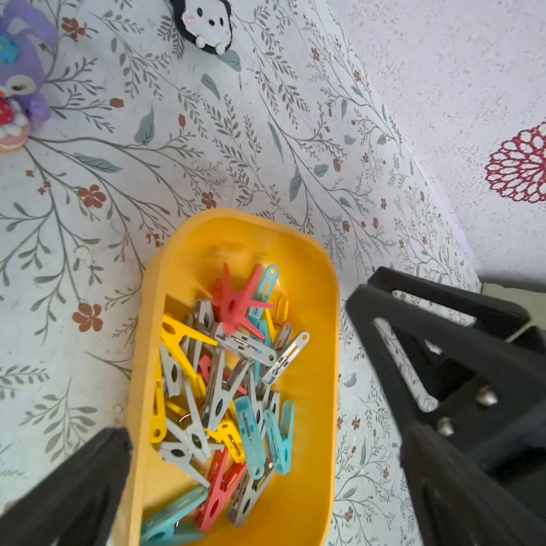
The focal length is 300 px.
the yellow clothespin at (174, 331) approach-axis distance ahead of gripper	4 inches
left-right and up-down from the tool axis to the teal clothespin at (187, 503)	left 2 inches; down 6 inches
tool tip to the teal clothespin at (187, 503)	7 inches
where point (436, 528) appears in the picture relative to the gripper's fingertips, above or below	below
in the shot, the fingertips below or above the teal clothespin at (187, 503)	above
